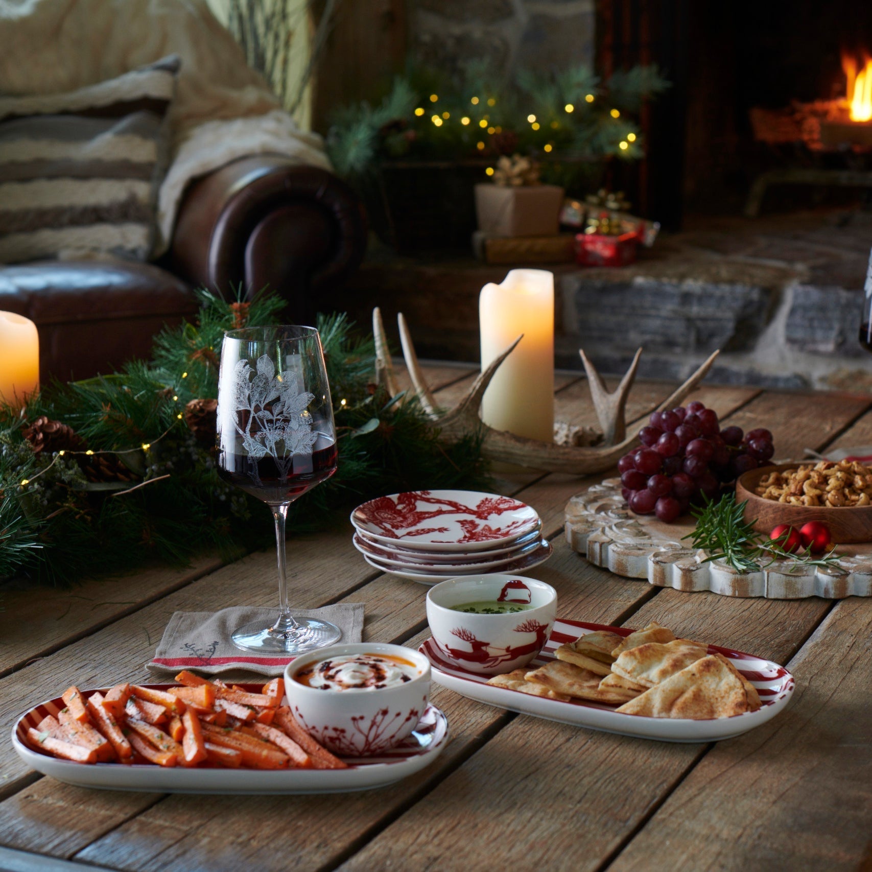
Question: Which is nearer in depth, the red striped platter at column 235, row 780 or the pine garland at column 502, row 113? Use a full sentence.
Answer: Of the red striped platter at column 235, row 780 and the pine garland at column 502, row 113, the one in front from the camera's view is the red striped platter.

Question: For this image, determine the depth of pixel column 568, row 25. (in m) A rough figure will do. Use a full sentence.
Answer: Measured from the camera, pixel column 568, row 25 is 3.5 meters away.

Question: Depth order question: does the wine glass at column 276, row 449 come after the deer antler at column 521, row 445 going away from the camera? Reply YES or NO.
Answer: NO

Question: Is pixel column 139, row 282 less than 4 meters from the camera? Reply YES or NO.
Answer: YES

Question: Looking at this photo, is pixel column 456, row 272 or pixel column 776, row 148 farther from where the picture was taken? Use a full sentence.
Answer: Between pixel column 776, row 148 and pixel column 456, row 272, the one that lies farther from the camera is pixel column 776, row 148.

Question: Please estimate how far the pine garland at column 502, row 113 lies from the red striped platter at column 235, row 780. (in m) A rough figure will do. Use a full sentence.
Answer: distance from the pine garland at column 502, row 113 to the red striped platter at column 235, row 780 is roughly 2.5 meters

